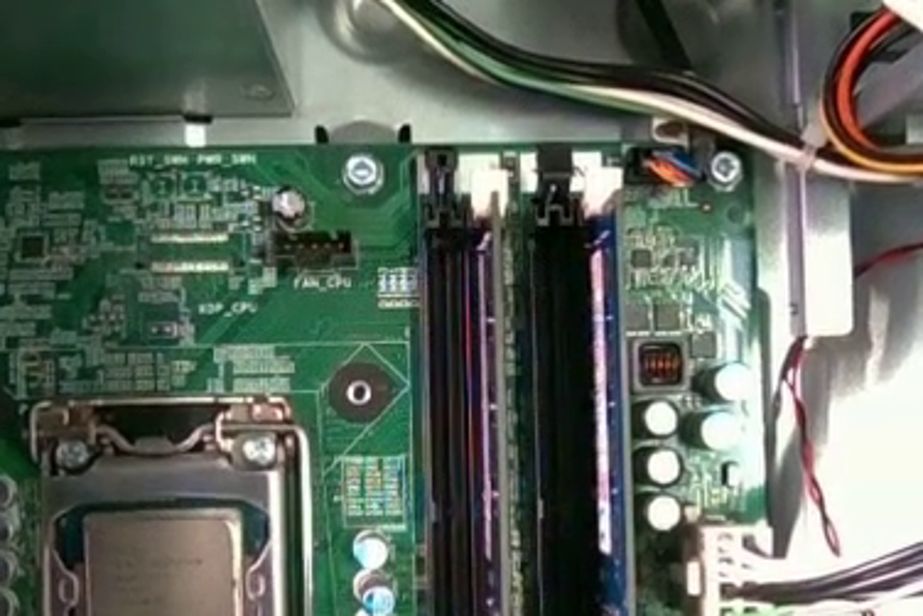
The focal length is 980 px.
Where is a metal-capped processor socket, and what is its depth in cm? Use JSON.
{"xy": [165, 568], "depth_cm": 18.4}
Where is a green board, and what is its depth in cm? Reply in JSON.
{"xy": [126, 278], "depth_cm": 19.1}
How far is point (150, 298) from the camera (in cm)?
19.1
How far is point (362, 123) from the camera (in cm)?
20.2
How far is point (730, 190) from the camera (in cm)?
19.6
